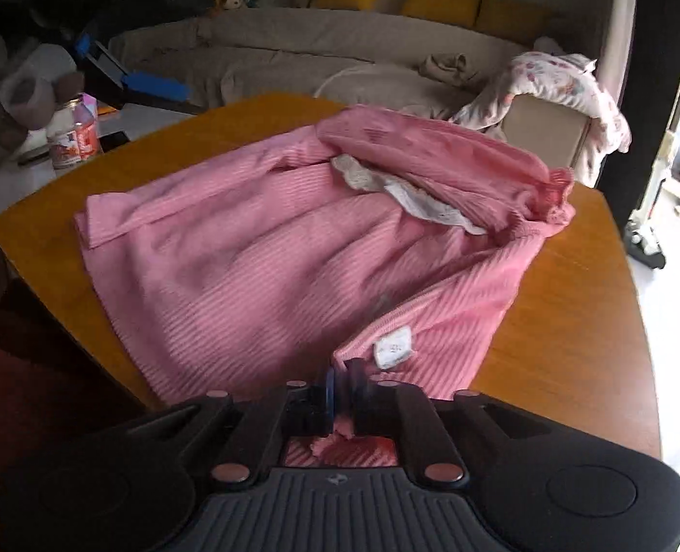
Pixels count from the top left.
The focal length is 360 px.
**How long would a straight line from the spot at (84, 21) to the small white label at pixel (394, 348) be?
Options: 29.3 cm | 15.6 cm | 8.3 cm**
29.3 cm

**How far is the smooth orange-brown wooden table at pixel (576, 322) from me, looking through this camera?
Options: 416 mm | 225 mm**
225 mm

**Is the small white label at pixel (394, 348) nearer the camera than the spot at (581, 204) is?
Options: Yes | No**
Yes

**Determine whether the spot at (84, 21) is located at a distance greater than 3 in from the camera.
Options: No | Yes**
Yes

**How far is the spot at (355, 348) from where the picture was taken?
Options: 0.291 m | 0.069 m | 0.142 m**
0.142 m

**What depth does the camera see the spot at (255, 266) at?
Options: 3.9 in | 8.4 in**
8.4 in

